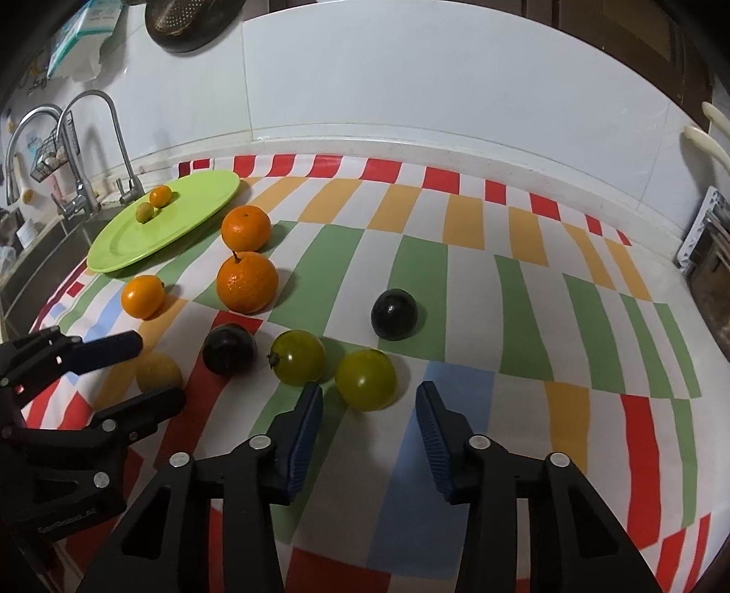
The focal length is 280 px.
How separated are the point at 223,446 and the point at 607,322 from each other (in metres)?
0.28

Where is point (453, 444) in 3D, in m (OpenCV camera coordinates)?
(0.026, 0.040, 0.077)

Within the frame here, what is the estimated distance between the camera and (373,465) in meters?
0.11

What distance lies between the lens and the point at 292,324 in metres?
0.16

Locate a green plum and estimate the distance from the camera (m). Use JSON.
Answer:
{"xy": [366, 379], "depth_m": 0.119}

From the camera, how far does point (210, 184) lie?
0.980 feet

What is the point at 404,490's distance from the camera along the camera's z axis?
0.341 feet

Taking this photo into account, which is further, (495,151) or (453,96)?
(495,151)

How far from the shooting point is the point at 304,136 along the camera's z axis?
1.057 feet

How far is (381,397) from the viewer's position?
12.0 centimetres

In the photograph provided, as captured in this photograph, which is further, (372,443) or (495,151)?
(495,151)

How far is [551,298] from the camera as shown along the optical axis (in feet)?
0.60

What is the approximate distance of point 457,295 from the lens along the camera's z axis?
0.598ft

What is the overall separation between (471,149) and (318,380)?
1.033 ft

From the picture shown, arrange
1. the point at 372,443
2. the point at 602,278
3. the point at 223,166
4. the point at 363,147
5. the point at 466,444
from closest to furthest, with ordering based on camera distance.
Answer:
the point at 466,444
the point at 372,443
the point at 602,278
the point at 363,147
the point at 223,166

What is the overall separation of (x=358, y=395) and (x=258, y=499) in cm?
7.1

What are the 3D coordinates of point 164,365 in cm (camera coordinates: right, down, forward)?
(-11.1, 2.8, 12.1)

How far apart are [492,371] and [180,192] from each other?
42.4 centimetres
